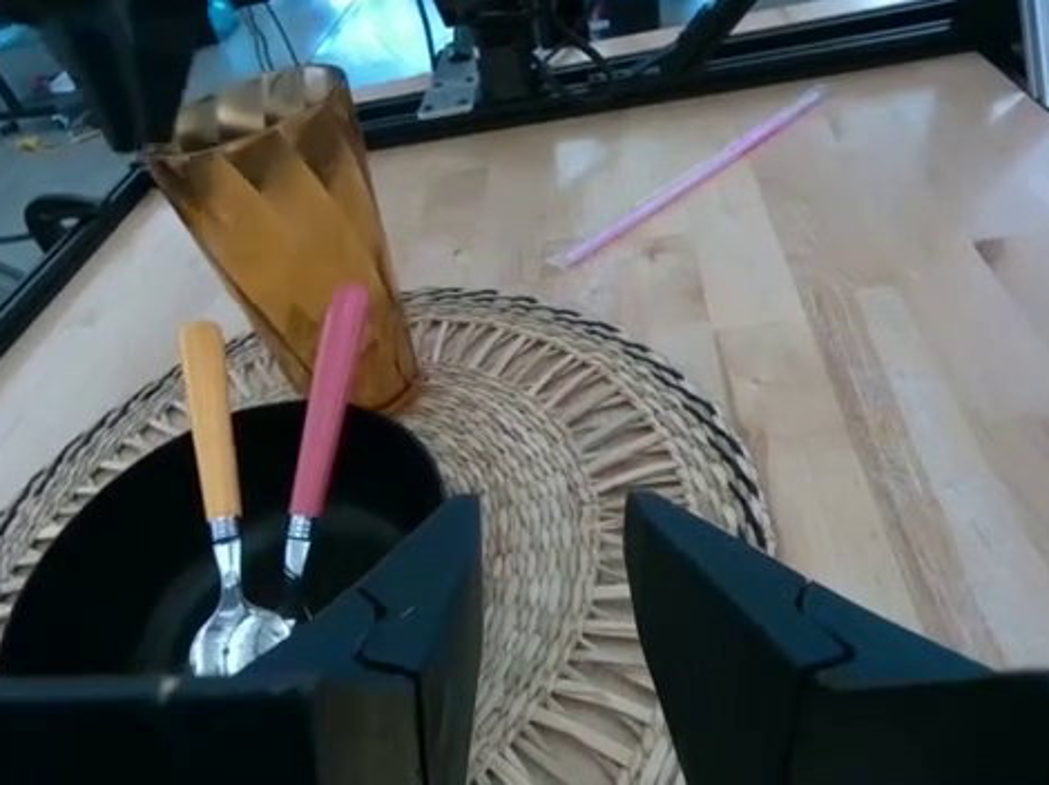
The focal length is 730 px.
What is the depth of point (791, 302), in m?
0.383
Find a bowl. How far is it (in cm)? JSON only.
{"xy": [114, 603], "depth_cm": 28.5}
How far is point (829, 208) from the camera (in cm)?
44.0
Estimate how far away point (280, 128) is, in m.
0.272
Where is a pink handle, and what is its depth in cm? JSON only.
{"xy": [344, 324], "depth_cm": 29.3}
